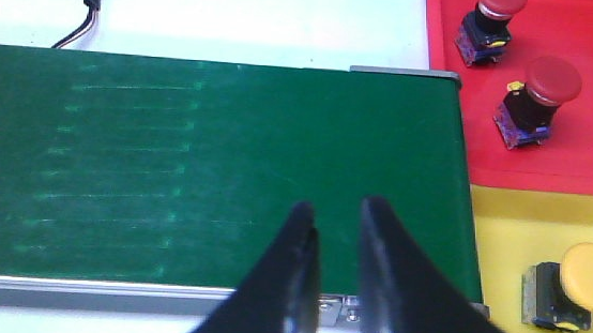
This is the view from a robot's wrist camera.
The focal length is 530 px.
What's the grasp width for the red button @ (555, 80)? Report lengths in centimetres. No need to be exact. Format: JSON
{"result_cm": 4}
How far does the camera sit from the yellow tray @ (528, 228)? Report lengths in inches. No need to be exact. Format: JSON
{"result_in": 15}
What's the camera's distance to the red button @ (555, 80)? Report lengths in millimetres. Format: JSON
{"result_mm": 364}
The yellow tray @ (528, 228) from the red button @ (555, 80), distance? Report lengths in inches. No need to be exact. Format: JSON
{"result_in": 4}
